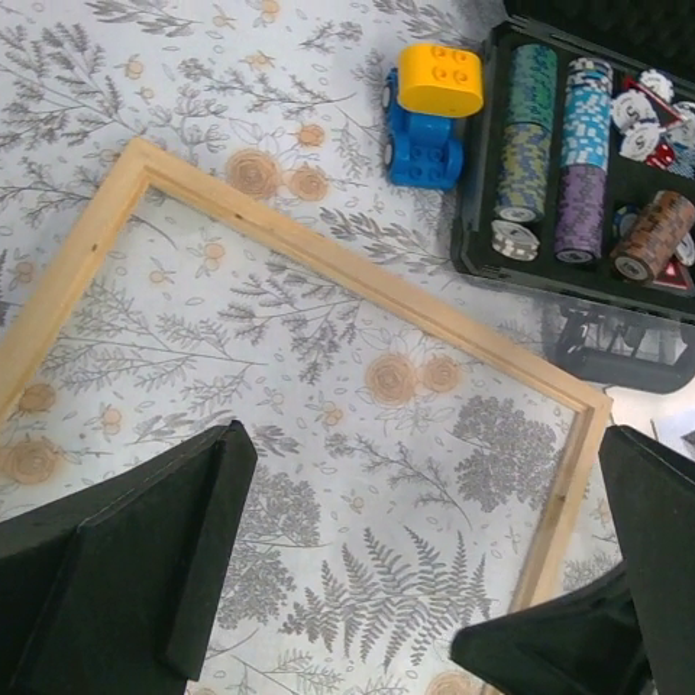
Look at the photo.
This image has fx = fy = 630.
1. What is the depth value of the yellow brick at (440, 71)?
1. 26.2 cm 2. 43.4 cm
2
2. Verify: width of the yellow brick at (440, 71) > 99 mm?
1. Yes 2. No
2
